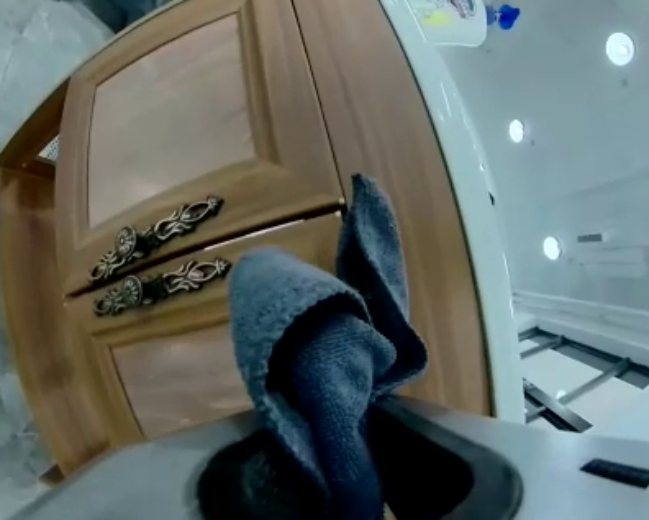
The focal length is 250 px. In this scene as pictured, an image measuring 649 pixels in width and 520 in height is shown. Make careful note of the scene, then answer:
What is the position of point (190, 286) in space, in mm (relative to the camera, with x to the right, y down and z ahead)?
(-92, 17, 161)

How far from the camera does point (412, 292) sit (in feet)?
0.482

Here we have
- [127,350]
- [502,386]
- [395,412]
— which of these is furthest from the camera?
[127,350]

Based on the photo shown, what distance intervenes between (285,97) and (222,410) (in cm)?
23.6

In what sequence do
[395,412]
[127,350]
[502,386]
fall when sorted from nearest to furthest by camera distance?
[395,412] < [502,386] < [127,350]

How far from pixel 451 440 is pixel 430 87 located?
203 millimetres

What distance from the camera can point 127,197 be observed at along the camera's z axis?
0.179 metres

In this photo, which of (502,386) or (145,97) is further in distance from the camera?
(145,97)

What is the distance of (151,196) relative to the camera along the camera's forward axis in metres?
0.175

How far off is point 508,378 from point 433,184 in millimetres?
143

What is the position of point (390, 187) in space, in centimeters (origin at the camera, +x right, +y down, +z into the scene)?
(4.1, -4.6, 15.0)

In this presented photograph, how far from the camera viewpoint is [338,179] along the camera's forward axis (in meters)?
0.154

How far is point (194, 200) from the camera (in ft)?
0.537

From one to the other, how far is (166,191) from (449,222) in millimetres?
204

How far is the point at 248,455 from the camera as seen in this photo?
0.064 metres

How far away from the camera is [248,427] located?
0.233ft

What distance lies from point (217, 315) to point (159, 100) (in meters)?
0.193

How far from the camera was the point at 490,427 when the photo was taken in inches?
2.26

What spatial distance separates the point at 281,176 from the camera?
158 millimetres

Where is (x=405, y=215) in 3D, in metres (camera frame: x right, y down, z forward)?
(0.050, -0.028, 0.148)

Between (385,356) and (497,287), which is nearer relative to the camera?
(385,356)

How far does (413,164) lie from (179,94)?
20.1cm

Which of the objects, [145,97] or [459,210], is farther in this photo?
[145,97]
